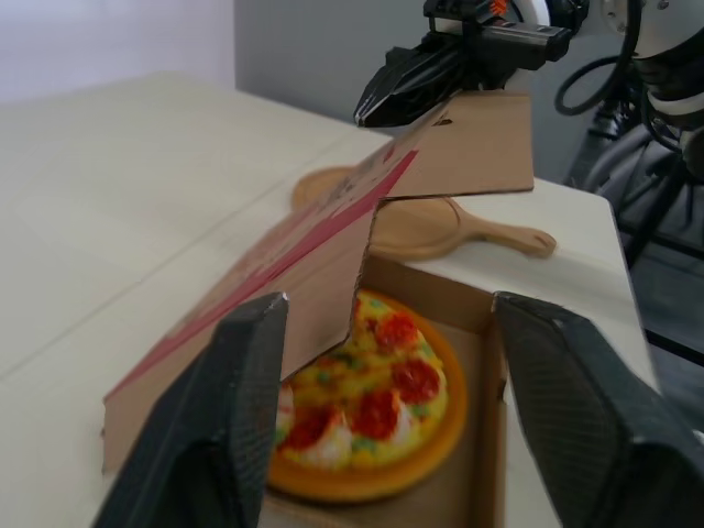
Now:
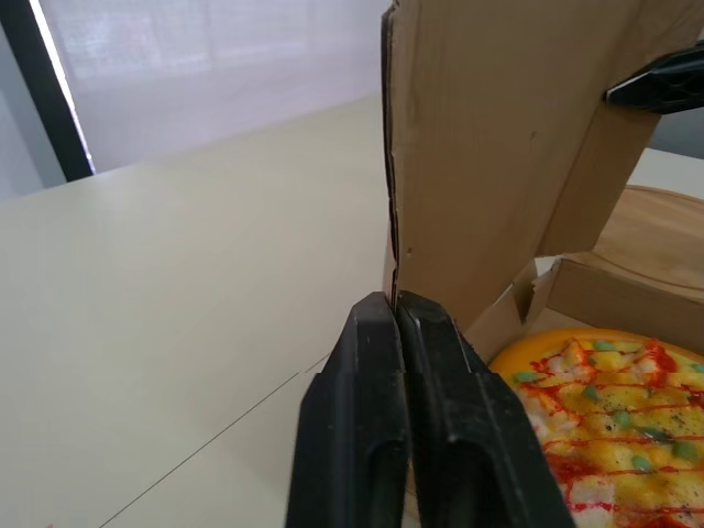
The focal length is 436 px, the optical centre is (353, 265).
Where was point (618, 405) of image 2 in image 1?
hidden
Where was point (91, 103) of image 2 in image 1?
out of view
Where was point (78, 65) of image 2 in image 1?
out of view
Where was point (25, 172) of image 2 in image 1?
out of view
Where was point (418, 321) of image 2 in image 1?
on the gripper
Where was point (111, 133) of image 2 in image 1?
out of view
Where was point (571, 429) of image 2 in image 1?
hidden
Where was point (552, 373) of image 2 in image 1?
hidden
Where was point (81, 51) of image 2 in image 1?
out of view
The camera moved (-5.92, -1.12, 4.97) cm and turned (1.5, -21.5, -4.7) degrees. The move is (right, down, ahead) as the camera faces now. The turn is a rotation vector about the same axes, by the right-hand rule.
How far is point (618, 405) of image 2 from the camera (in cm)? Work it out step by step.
Same point in image 1: hidden, so can't triangulate
Estimated depth ~ 22.3 cm
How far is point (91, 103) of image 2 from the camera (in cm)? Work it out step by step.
Same point in image 1: out of view, so can't triangulate
Estimated depth ~ 66.9 cm
